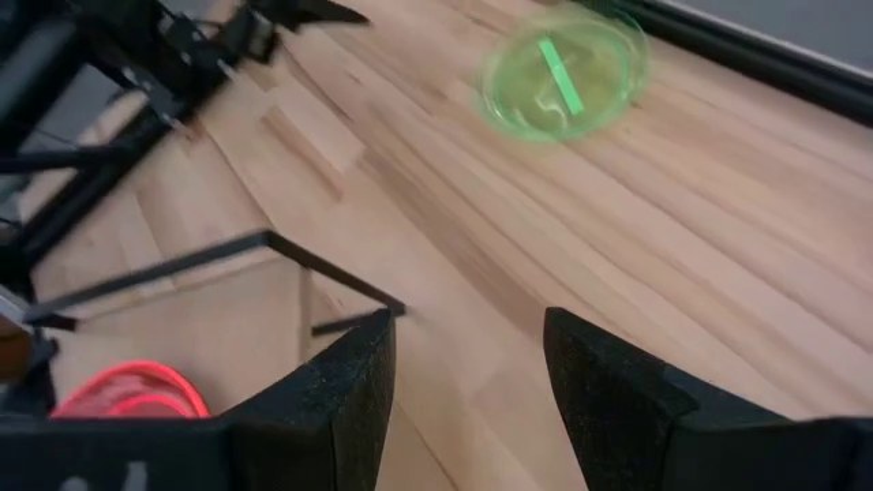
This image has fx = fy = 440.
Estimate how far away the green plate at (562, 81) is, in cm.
42.7
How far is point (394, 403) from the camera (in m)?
0.363
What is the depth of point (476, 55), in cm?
47.7
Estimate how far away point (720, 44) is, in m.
0.364
